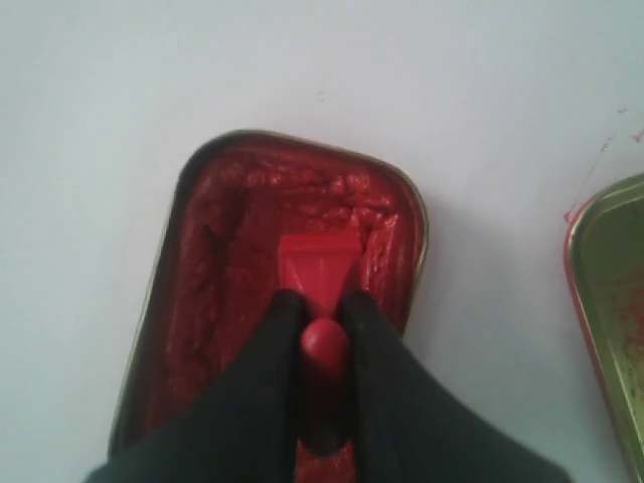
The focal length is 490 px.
Looking through the camera, the red stamp at <319, 264> is about 12 cm away.
From the camera, the spot at pixel <553, 197> is more distant than the spot at pixel <401, 371> by 11 cm.
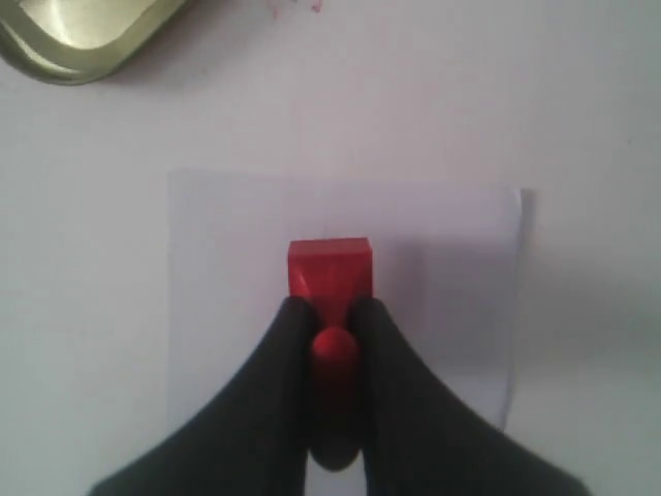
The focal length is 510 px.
Looking through the camera, the white paper at <444, 269> is about 16 cm away.
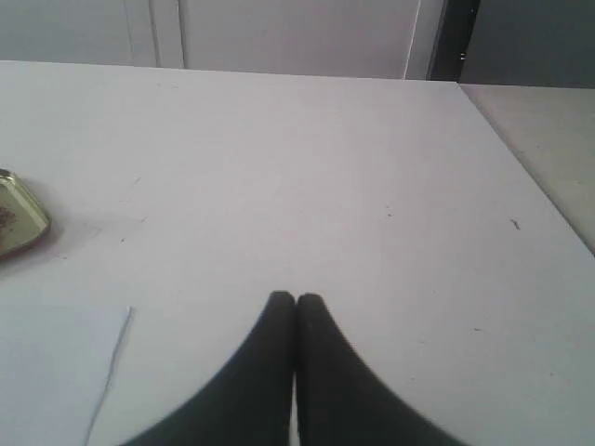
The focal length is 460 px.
Looking through the camera, the gold lid at <17, 224> is about 40 cm away.
